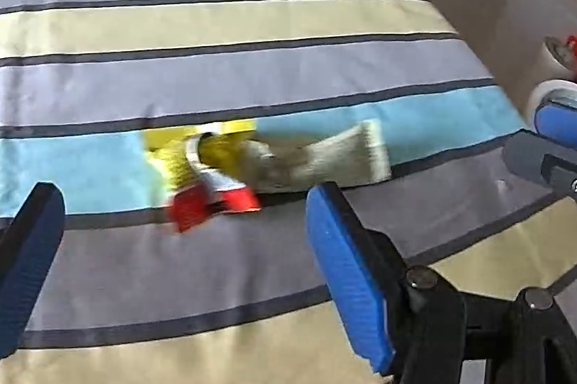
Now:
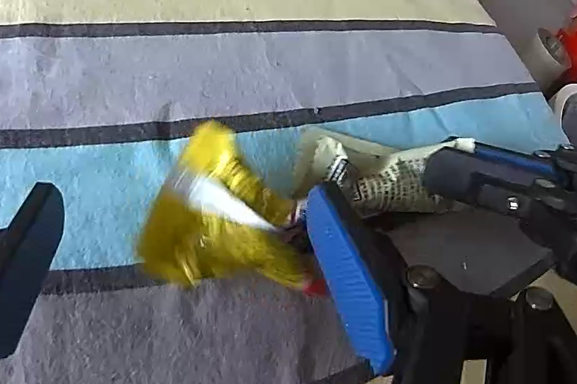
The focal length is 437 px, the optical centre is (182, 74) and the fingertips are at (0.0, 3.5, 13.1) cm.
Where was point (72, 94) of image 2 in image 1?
[82, 101]
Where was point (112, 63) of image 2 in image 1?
[110, 79]
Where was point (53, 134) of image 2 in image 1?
[70, 128]
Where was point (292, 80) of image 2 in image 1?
[247, 86]
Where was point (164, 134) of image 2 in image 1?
[147, 126]
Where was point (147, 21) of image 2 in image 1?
[138, 49]
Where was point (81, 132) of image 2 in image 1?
[89, 125]
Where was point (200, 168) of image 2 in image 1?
[171, 149]
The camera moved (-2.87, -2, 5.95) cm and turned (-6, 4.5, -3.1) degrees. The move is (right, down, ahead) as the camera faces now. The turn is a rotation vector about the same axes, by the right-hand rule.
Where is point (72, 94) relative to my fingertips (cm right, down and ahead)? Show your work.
In image 1: (82, 101)
Lens distortion: small
Corrected for the turn = (82, 101) rotated by (6, -4.5, 3.1) degrees = (45, 49)
Shift in y = 49 - 94 = -45 px
Pixels from centre = 49 - 74 = -25 px
Depth = (focal length × move down - pixels from centre × move ahead) / shift = (437 × (-2) - (-25) × 5.95) / (-45) = (-874 - (-148.75)) / (-45) = -725.25 / (-45) = 16.1 cm
Right of the camera ≈ -4.2 cm
Down from the camera ≈ 0.7 cm
Offset = (right, down, depth) - fingertips = (-4.2, 0.7, 16.1) - (0.0, 3.5, 13.1) = (-4.2, -2.8, 3.0) cm
If I closed now, would that point be between the fingertips? no
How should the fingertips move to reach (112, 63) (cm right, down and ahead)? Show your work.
In image 1: (110, 79)
Lens distortion: small
Corrected for the turn = (110, 79) rotated by (6, -4.5, 3.1) degrees = (75, 28)
Shift in x = 75 - 112 = -37 px
Pixels from centre = 75 - 182 = -107 px
Depth = (focal length × move right - pixels from centre × move ahead) / shift = (437 × (-2.87) - (-107) × 5.95) / (-37) = (-1254.19 - (-636.65)) / (-37) = -617.54 / (-37) = 16.7 cm
Right of the camera = (x - centre x) × depth / focal length = (112 - 182) × 16.7 / 437 = -2.7 cm
Down from the camera = (y - centre y) × depth / focal length = (63 - 74) × 16.7 / 437 = -0.4 cm
Offset = (right, down, depth) - fingertips = (-2.7, -0.4, 16.7) - (0.0, 3.5, 13.1) = (-2.7, -3.9, 3.6) cm
If I closed now, would that point be between the fingertips? no
